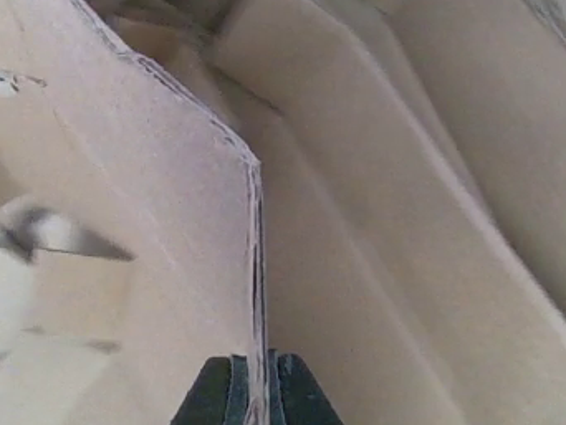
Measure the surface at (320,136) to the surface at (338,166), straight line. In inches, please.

Straight line: 0.6 inches.

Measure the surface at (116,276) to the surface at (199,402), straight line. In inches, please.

Straight line: 8.7 inches.

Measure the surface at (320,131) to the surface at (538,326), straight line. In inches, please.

Straight line: 4.0 inches.

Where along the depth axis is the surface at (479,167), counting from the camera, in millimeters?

About 235 millimeters from the camera.

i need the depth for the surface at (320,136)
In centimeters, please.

24.8 centimeters or so.

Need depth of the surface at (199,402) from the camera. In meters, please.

0.077 meters from the camera.

